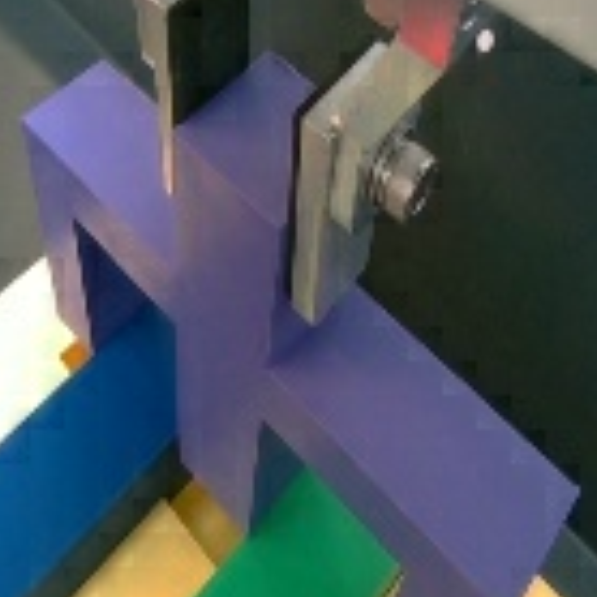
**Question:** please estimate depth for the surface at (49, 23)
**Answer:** 432mm.

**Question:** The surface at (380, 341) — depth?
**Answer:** 164mm.

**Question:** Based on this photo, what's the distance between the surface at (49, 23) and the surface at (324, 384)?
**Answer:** 357mm.

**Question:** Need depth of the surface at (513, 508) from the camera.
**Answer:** 146mm.

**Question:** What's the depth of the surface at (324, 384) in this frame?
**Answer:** 156mm.

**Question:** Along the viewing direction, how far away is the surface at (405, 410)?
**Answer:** 155mm.

